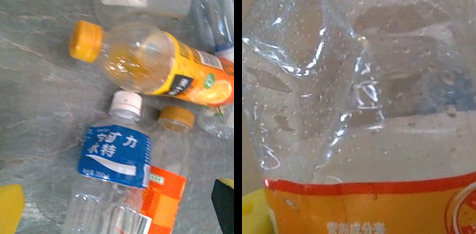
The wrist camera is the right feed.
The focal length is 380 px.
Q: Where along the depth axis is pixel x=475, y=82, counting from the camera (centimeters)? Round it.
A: Close to 7 cm.
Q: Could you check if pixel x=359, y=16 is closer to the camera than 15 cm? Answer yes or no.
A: yes
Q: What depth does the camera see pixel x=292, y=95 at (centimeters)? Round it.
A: I'd estimate 7 cm.
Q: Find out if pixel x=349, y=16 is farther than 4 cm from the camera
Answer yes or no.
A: yes
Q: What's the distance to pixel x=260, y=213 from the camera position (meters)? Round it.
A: 0.09 m from the camera.
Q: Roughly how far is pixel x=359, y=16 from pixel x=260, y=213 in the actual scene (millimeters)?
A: It's about 47 mm.
